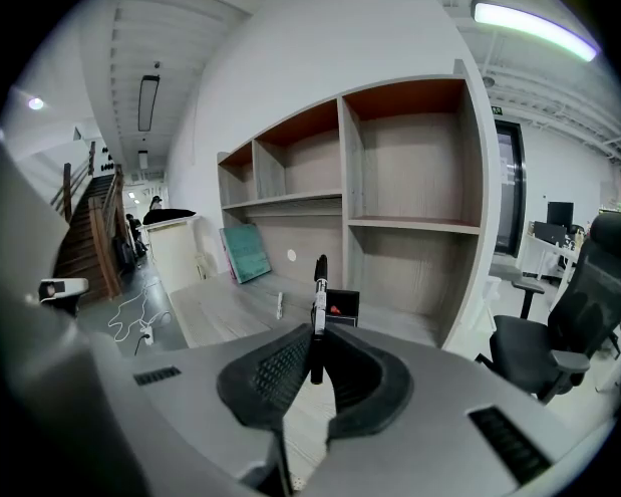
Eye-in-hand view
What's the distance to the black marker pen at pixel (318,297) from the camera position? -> 11.8 cm
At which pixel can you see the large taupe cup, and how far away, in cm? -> I can't see the large taupe cup here.
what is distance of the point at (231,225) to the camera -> 70.5 cm
